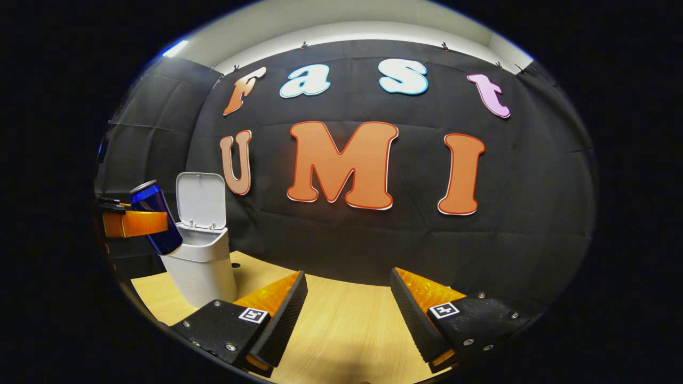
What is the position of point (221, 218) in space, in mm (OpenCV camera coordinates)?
(-395, 82, 451)

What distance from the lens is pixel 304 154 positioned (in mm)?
548

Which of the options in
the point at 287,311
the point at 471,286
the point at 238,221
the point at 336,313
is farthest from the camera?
the point at 238,221

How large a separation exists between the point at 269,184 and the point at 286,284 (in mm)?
566

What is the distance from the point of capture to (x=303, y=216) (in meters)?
0.593

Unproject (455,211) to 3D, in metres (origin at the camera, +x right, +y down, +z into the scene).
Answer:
(0.364, 0.055, 0.460)

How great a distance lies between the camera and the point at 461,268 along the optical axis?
48.3cm

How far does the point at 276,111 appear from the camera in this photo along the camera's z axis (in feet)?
1.901

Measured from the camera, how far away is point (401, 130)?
0.468 m

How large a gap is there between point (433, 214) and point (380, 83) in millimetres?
539

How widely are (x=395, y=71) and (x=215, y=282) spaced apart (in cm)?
98.1

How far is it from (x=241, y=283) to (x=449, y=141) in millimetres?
942

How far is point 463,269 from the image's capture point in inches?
18.96

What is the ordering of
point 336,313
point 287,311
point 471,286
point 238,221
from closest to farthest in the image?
point 287,311 → point 336,313 → point 471,286 → point 238,221

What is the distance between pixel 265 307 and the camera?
0.079m

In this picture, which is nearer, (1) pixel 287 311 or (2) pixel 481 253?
(1) pixel 287 311

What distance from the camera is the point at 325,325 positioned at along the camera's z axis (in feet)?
1.199

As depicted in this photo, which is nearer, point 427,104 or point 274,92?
point 427,104

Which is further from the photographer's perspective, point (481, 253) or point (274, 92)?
point (274, 92)

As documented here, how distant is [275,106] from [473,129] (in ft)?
2.502

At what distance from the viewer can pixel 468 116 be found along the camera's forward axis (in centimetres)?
39.8

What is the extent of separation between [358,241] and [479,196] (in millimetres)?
457

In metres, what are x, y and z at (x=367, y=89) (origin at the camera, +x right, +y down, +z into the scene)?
(0.089, -0.420, 0.479)
